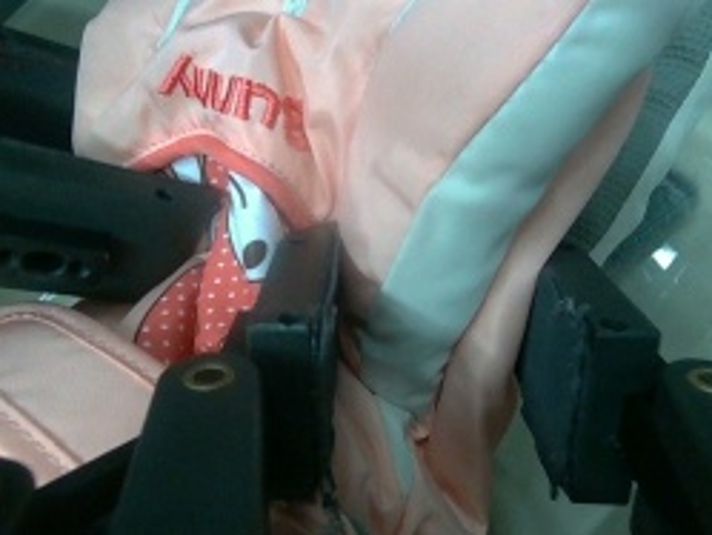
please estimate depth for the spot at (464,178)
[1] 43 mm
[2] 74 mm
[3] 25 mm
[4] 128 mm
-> 2
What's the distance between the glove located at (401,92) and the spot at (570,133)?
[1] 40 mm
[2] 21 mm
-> 2
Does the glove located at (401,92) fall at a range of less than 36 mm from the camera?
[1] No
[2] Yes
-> 1
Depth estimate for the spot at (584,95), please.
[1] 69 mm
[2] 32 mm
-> 1
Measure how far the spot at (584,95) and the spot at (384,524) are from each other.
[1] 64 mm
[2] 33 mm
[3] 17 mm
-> 1
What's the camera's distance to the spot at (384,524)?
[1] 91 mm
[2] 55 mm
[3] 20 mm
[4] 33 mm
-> 1
